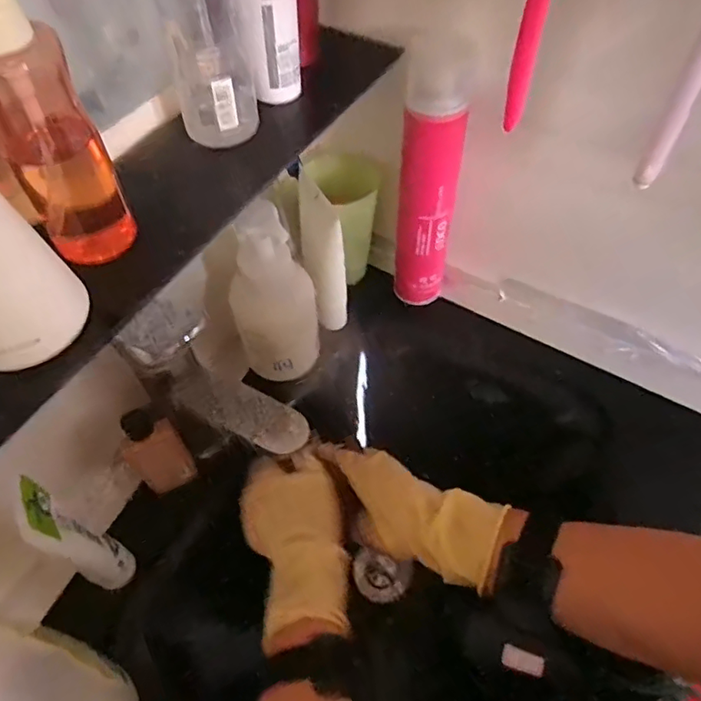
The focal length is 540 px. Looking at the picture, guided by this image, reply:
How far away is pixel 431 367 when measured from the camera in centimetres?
59.5

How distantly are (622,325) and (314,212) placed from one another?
323 millimetres

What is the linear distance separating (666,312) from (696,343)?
1.98 inches

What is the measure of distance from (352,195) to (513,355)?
238 mm

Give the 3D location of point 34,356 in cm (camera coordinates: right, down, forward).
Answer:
(-15.4, 0.3, 25.4)

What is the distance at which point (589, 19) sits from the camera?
359mm

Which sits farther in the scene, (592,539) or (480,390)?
(480,390)

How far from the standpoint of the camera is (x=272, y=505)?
0.412 m

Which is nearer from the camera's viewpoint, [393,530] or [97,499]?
[393,530]

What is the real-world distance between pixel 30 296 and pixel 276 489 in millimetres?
236

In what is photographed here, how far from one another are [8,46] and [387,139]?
34.5cm

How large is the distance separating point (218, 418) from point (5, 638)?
0.593 feet

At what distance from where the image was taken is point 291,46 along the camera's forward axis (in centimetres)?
36.8

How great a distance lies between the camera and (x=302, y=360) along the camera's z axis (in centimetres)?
52.5

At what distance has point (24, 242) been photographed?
0.241 meters

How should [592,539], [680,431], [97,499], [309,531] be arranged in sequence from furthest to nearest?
1. [680,431]
2. [97,499]
3. [309,531]
4. [592,539]

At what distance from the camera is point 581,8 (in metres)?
0.358

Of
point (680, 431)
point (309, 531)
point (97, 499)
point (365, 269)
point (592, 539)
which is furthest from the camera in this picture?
point (365, 269)

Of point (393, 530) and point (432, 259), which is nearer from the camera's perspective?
point (393, 530)

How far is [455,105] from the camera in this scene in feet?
1.391

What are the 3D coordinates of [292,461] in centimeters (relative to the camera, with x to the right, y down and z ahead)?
(-4.7, 8.8, 42.3)

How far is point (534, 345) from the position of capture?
56.1cm

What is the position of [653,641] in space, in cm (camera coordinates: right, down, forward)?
(17.8, 17.2, 32.5)
